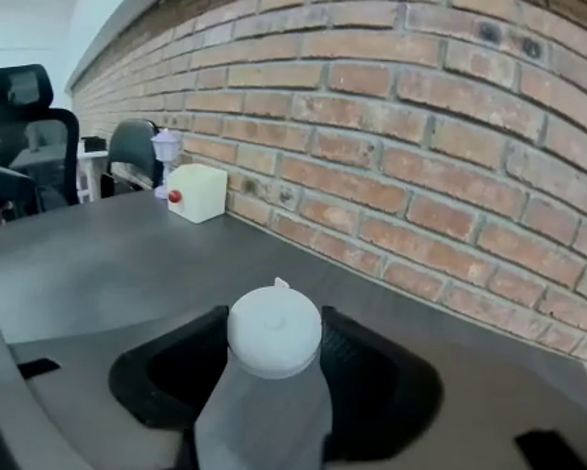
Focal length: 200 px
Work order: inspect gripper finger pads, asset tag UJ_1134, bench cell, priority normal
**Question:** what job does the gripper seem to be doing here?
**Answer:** It seems to be holding or picking up a bottle-like object with a round white top.

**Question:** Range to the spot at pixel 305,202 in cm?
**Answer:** 40 centimeters.

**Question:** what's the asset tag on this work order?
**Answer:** UJ_1134

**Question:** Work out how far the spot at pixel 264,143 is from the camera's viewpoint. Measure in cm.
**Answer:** 39 centimeters.

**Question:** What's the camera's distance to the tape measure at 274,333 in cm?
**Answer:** 10 centimeters.

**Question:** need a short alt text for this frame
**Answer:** Gripper at a white-topped object by a brick wall

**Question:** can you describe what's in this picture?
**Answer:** A wrist-camera view shows black gripper fingers around an object with a round white top over a dark tabletop, with a brick wall alongside, a cream box with a red knob further back, and chairs in the background.

